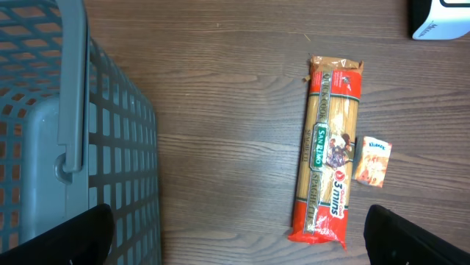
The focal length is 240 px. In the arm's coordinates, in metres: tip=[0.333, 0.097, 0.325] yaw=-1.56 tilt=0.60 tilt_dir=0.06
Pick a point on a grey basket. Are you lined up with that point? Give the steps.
Grey basket: at (78, 124)
Spot straight below the gripper: (241, 178)
Offset right in the image ≈ -0.111 m
Offset up in the image ≈ 0.048 m
Image right, in the arm's axes = (cos(yaw), sin(yaw)) = (cos(-1.56), sin(-1.56)) = (0.011, -1.000)
Image up, in the arm's axes = (-sin(yaw), cos(yaw)) = (1.000, 0.011)
Move = offset right × image right + offset up × image up = -0.111 × (0.011, -1.000) + 0.048 × (1.000, 0.011) = (0.047, 0.112) m
Goal = tip + move = (0.333, 0.097) + (0.047, 0.112) = (0.380, 0.209) m
Length of the move = √(0.047² + 0.112²) = 0.121 m
Lined up (within 0.02 m)? 0.121 ≥ 0.02, so no
